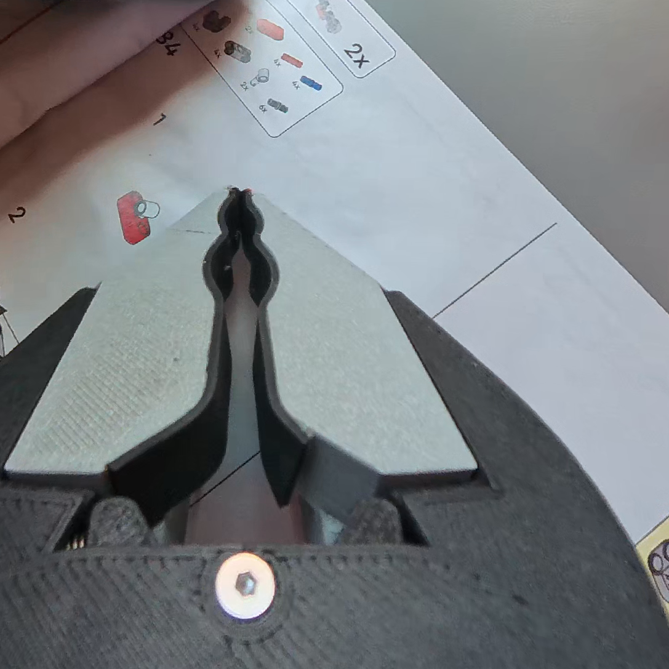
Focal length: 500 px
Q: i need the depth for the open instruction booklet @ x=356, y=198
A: about 0.149m
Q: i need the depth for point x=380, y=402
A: about 0.079m
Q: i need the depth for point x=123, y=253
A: about 0.136m
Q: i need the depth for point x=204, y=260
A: about 0.100m
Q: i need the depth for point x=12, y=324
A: about 0.130m
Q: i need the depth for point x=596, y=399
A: about 0.157m
